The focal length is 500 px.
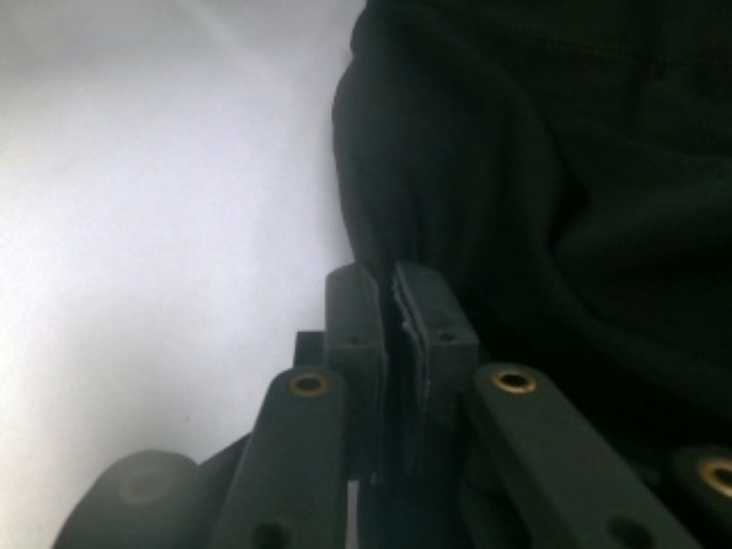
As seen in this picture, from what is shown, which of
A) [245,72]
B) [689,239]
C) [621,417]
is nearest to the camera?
[621,417]

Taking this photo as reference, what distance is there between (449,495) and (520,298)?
0.147 feet

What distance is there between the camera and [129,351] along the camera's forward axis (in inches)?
4.69

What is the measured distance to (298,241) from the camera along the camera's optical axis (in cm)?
13.2

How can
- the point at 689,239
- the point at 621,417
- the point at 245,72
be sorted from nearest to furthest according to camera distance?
1. the point at 621,417
2. the point at 689,239
3. the point at 245,72

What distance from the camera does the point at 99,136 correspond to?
0.153 meters

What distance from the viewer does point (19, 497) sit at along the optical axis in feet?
0.344

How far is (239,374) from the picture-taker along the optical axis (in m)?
0.116

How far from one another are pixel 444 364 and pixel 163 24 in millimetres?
167

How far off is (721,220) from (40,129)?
0.195 m

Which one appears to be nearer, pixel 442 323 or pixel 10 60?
pixel 442 323

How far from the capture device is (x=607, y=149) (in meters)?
0.149

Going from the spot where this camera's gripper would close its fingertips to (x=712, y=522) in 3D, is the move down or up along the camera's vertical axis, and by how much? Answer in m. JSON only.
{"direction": "down", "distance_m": 0.019}

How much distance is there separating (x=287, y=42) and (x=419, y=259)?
0.100 meters

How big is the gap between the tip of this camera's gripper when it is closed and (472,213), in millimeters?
33

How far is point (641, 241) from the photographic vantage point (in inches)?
4.65

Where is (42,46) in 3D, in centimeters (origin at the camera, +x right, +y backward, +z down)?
(-11.7, -17.2, -8.3)

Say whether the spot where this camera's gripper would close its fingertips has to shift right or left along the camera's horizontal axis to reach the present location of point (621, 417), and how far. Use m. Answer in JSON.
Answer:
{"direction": "right", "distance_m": 0.047}

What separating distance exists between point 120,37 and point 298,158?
0.295ft

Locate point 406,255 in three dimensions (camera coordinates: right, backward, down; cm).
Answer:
(0.9, -11.2, -0.4)

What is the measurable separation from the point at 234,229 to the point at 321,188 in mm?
26

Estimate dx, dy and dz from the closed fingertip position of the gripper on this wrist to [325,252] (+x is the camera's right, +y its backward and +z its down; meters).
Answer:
(-0.012, -0.011, -0.012)

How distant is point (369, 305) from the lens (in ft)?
0.278

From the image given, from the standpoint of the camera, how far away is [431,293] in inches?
3.46

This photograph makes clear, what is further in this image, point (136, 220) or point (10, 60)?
point (10, 60)

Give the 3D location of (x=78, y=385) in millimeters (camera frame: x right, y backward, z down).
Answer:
(-69, -116, 27)

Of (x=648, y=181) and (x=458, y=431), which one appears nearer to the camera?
(x=458, y=431)
